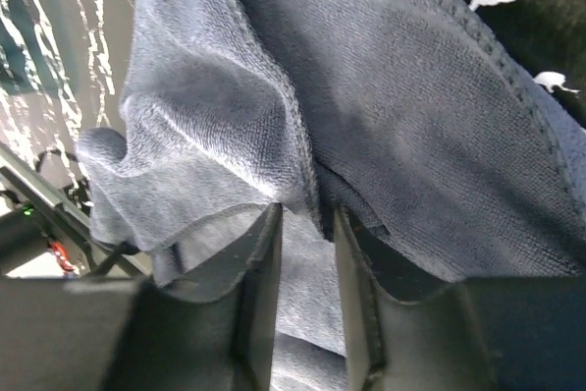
Would you say the towel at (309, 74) is less than 7 cm from the gripper's fingertips?
Yep.
